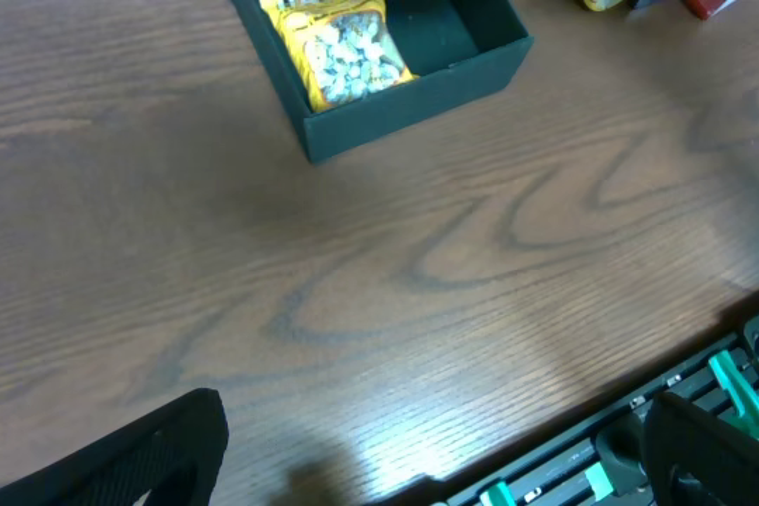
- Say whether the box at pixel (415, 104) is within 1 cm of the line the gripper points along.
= No.
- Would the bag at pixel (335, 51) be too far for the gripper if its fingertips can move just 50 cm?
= No.
